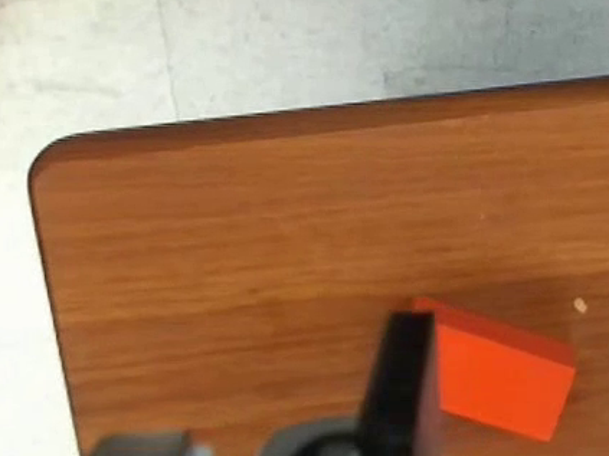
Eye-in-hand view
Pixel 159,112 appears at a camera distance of 118.6 centimeters.
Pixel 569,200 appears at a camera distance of 37.3 centimeters.
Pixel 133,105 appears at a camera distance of 119.0 centimeters.
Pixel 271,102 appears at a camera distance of 115.7 centimeters.
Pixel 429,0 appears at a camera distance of 109.6 centimeters.
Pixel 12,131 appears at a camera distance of 122.3 centimeters.
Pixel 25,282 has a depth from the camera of 125.4 centimeters.
